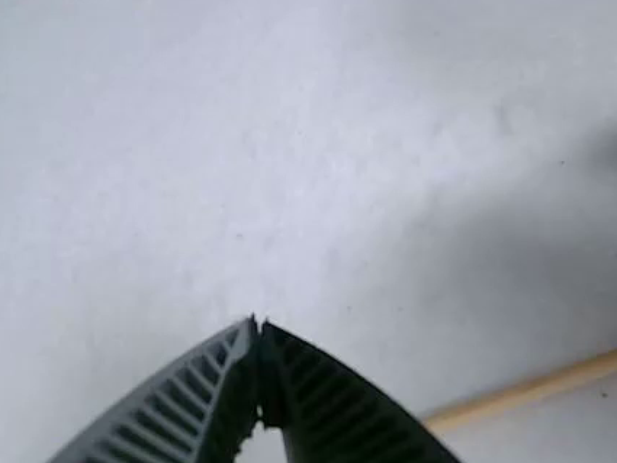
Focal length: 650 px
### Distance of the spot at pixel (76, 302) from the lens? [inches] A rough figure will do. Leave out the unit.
9

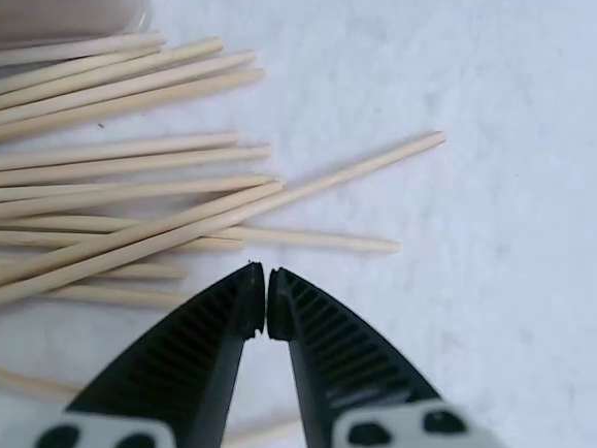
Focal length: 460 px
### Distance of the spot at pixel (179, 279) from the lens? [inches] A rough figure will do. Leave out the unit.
7

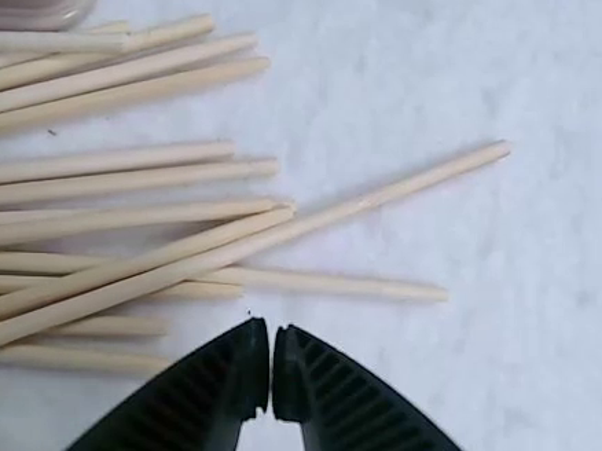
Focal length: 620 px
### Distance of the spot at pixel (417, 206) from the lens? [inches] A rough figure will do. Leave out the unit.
8

